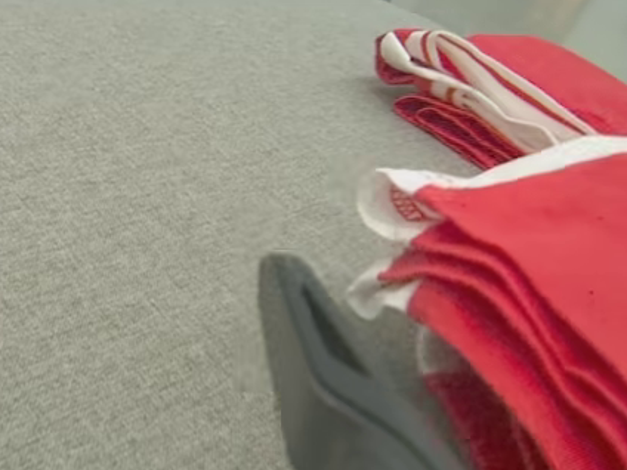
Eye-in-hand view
Operator: how far behind the spot at pixel (237,392), depth-wise, is the spot at pixel (147,111) in centimetres?
Robot: 8.9 cm
Operator: Find the distance between the spot at pixel (175,283) and the camera. (in centimetres)
Robot: 20.0 cm
Operator: Looking at this photo, what's the depth of the spot at pixel (213,457) in centimetres?
Robot: 16.2 cm
Operator: Find the real distance, not the image one, between the spot at pixel (274,105) and the spot at pixel (243,235). (in centimetres)
Robot: 10.1 cm
Operator: From this vantage point, how far off is the spot at pixel (243,235) in centimetres?
Robot: 23.0 cm
